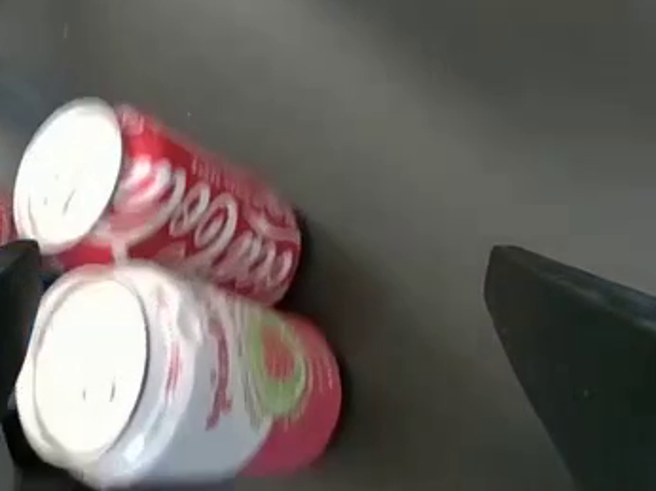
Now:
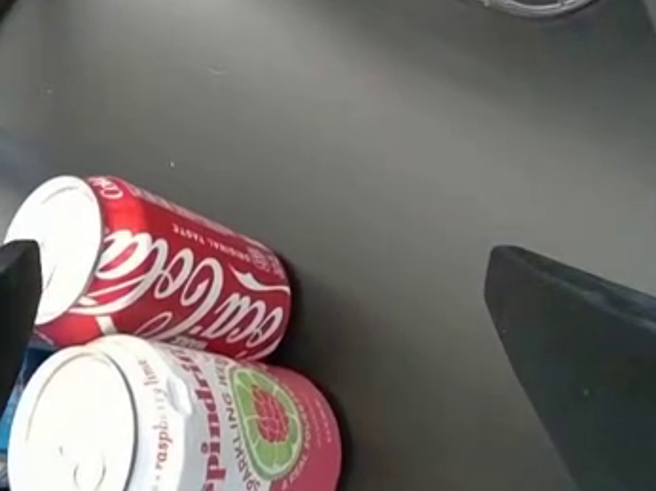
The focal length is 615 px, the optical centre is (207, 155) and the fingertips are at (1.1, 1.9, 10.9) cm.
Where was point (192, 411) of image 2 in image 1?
[203, 344]
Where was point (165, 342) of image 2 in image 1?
[180, 273]
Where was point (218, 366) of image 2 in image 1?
[229, 304]
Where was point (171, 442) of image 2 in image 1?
[181, 371]
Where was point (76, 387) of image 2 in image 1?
[92, 311]
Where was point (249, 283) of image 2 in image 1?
[261, 227]
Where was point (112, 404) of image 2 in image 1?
[127, 328]
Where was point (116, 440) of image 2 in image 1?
[128, 362]
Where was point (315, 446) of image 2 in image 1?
[317, 389]
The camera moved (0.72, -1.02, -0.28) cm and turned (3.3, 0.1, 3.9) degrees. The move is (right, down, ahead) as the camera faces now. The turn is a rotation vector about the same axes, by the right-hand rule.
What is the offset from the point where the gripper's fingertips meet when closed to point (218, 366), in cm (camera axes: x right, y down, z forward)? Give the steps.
In image 1: (229, 304)
Lens distortion: small
With the camera's turn undone = (229, 304) rotated by (-3.3, -0.1, -3.9) degrees = (240, 340)
Disparity in y = 340 - 366 = -26 px
Pixels from centre = 340 - 155 = 185 px
Depth = (focal length * move down - pixels from centre * move ahead) / disparity = (615 * (-1.02) - 185 * (-0.28)) / (-26) = (-627.3 - (-51.8)) / (-26) = -575.5 / (-26) = 22.1 cm
Right of the camera = (x - centre x) * depth / focal length = (218 - 207) * 22.1 / 615 = 0.4 cm
Down from the camera = (y - centre y) * depth / focal length = (366 - 155) * 22.1 / 615 = 7.6 cm
Offset = (right, down, depth) - fingertips = (0.4, 7.6, 22.1) - (1.1, 1.9, 10.9) = (-0.7, 5.7, 11.2) cm
If I closed now, would that point be between the fingertips? no
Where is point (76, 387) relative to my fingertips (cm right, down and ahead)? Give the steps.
In image 1: (92, 311)
Lens distortion: small
With the camera's turn undone = (92, 311) rotated by (-3.3, -0.1, -3.9) degrees = (101, 357)
Disparity in y = 357 - 387 = -30 px
Pixels from centre = 357 - 155 = 202 px
Depth = (focal length * move down - pixels from centre * move ahead) / disparity = (615 * (-1.02) - 202 * (-0.28)) / (-30) = (-627.3 - (-56.56)) / (-30) = -570.74 / (-30) = 19.0 cm
Right of the camera = (x - centre x) * depth / focal length = (76 - 207) * 19.0 / 615 = -4.0 cm
Down from the camera = (y - centre y) * depth / focal length = (387 - 155) * 19.0 / 615 = 7.2 cm
Offset = (right, down, depth) - fingertips = (-4.0, 7.2, 19.0) - (1.1, 1.9, 10.9) = (-5.1, 5.3, 8.1) cm
If I closed now, would that point be between the fingertips? no
